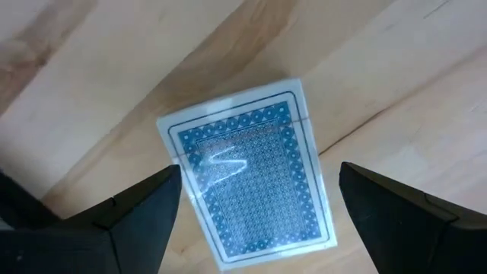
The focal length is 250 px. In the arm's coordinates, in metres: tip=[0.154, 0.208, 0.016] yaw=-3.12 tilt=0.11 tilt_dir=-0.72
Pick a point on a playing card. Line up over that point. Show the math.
Playing card: at (247, 180)
Going straight down, the gripper lands at: (266, 167)
Error right in the picture ≈ -0.009 m
Error up in the picture ≈ -0.008 m
Picture right, in the arm's axes = (cos(yaw), sin(yaw)) = (cos(-3.12), sin(-3.12)) = (-1.000, -0.022)
Picture up, in the arm's axes = (-sin(yaw), cos(yaw)) = (0.022, -1.000)
Move = error right × picture right + error up × picture up = -0.009 × (-1.000, -0.022) + (-0.008) × (0.022, -1.000) = (0.009, 0.008) m
New position = tip + move = (0.154, 0.208) + (0.009, 0.008) = (0.163, 0.216) m
Length of the move = √(0.009² + 0.008²) = 0.012 m
Lined up before the move (within 0.02 m)? 0.012 < 0.02, so yes
